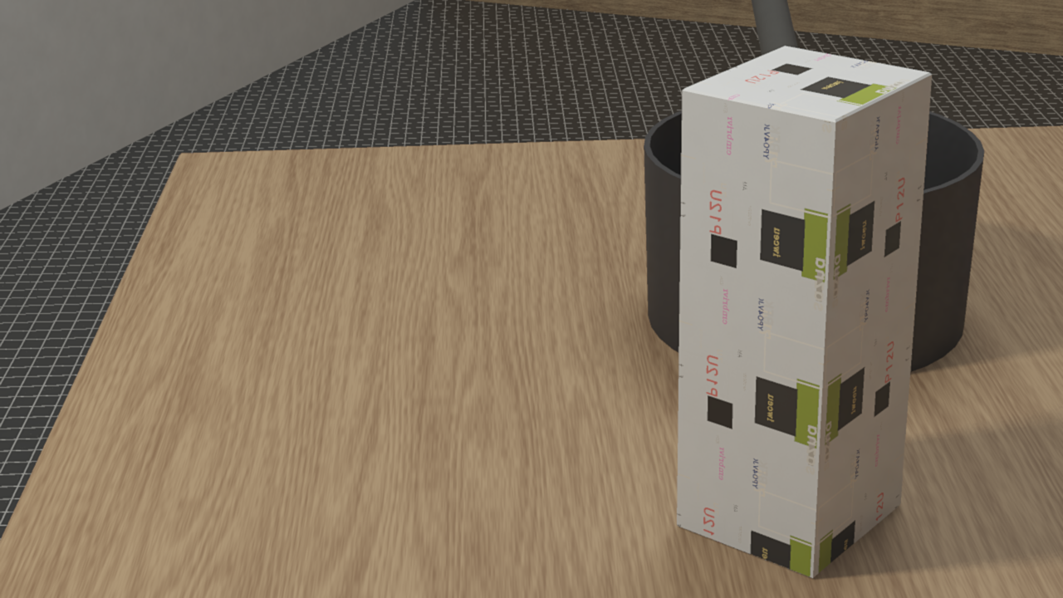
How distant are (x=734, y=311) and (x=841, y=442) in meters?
0.067

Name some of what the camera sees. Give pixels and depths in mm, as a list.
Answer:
- box [797,301]: 655 mm

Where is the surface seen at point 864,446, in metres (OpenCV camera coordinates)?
(0.133, 0.059, 0.703)

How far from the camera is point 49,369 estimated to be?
2813 millimetres

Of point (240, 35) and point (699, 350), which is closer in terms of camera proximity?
point (699, 350)

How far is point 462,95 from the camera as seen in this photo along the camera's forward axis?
4101 mm

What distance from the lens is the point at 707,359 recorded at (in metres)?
0.693

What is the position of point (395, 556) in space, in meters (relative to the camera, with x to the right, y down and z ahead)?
(-0.056, 0.106, 0.718)

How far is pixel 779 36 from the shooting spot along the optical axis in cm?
102.5

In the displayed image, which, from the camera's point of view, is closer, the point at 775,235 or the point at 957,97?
the point at 775,235

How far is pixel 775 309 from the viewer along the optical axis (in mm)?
663

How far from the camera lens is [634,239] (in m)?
1.028

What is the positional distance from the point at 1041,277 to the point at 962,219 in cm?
13.8

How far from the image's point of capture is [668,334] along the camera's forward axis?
0.891 metres

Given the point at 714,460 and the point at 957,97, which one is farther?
the point at 957,97

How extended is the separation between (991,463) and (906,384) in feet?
0.279

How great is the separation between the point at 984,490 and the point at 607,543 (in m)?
0.168

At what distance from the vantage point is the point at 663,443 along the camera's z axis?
2.629 feet
